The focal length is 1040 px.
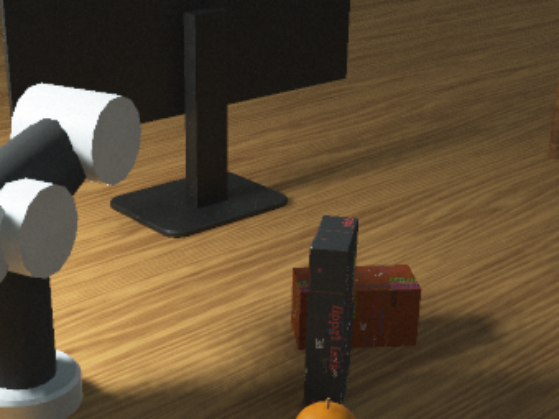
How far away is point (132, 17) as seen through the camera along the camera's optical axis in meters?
1.35

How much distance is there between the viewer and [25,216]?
88.6 centimetres

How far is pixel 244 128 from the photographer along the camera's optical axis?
1869mm

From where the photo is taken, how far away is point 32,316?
94.8 cm

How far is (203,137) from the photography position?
4.750 ft

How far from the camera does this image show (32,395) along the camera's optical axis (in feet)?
3.15

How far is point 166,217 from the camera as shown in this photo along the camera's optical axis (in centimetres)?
144.5

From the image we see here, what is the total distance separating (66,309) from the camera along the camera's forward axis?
1.20m

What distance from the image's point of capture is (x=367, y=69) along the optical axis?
2.28 metres

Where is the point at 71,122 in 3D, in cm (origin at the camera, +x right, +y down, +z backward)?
(-19.3, -8.1, -97.0)

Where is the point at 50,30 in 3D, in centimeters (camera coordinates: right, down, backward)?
(-27.7, -21.6, -127.2)
